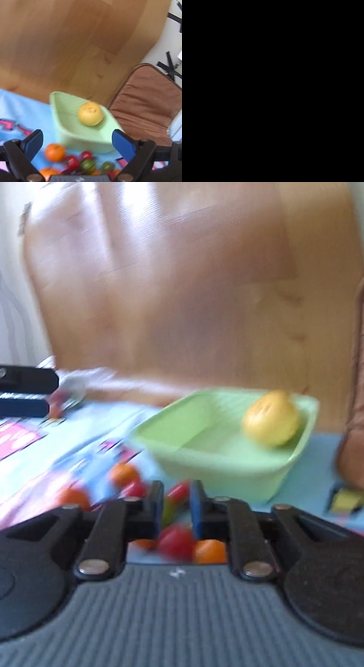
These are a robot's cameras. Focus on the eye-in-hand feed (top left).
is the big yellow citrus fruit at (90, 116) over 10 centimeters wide no
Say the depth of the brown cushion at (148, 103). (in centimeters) Depth: 53.2 centimeters.
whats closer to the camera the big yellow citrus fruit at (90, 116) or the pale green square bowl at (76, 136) The pale green square bowl is closest.
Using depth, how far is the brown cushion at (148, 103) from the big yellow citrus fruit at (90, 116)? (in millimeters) Looks like 273 millimeters.
